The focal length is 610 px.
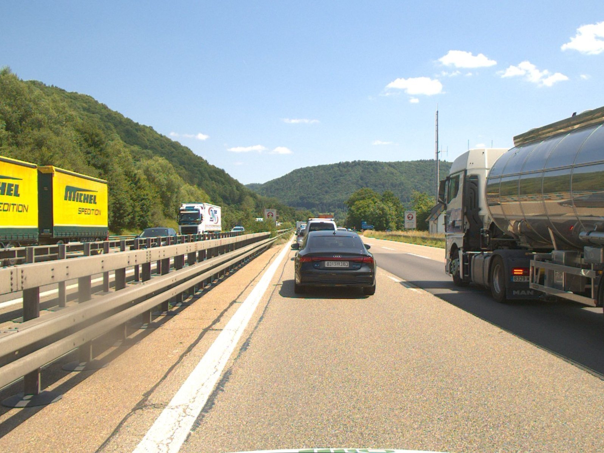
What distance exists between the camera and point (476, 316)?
10699mm

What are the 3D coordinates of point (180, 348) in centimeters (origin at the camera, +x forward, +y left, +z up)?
(757, 150, -144)

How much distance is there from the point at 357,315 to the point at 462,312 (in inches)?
84.3

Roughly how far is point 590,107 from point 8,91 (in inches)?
2505

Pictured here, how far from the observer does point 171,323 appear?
9.64m

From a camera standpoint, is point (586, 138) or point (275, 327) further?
point (586, 138)

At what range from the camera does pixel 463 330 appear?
9.20 meters

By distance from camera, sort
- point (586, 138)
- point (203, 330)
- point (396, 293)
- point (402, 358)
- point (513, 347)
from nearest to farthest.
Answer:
point (402, 358)
point (513, 347)
point (203, 330)
point (586, 138)
point (396, 293)

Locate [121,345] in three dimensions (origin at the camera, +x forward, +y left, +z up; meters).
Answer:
(7.78, 2.29, -1.44)

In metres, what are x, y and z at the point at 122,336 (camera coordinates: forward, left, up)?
(8.02, 2.34, -1.37)

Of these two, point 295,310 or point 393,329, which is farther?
point 295,310

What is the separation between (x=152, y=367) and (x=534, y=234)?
29.8 feet

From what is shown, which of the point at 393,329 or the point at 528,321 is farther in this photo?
the point at 528,321

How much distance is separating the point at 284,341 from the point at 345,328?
1.33 m

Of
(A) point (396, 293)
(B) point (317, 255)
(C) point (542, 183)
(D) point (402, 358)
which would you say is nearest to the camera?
(D) point (402, 358)

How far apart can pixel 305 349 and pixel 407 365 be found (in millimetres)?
1351

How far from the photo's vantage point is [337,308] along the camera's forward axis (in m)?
11.5

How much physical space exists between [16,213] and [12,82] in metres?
45.0

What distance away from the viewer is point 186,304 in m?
11.9

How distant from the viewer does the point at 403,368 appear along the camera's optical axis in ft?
21.5

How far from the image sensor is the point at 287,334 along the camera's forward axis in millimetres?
8675

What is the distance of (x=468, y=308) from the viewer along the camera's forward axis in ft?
38.4

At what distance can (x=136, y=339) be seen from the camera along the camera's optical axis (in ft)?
26.7
